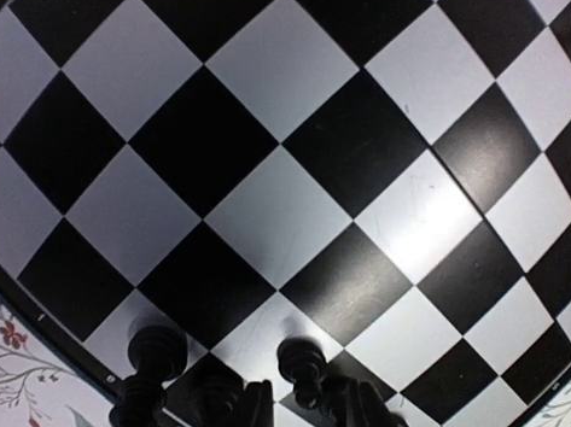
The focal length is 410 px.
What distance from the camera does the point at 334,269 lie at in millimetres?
125

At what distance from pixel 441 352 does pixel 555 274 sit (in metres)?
0.054

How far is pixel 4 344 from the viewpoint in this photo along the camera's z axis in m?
0.142

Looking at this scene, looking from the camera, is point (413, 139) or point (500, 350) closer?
point (413, 139)

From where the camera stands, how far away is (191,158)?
0.375ft

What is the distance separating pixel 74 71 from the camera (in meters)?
0.106

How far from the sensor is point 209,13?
105mm

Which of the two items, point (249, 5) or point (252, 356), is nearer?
point (249, 5)

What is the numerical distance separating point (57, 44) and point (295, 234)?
0.093 metres

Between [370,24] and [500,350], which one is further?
[500,350]

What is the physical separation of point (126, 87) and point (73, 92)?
0.017 metres

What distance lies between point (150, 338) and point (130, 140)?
6.0cm

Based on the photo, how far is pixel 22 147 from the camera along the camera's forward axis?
0.110m

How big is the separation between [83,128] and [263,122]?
0.176 feet

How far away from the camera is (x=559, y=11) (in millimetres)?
110

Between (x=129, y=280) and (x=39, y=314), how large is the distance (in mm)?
39

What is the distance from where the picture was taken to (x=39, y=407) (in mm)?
150

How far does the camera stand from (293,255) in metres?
0.123

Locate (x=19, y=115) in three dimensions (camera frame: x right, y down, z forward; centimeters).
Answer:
(-8.3, -2.9, 10.7)

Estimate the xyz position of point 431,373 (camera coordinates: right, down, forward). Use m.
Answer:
(0.053, 0.060, 0.138)

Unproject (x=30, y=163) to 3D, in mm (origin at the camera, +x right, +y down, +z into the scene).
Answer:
(-79, -14, 111)
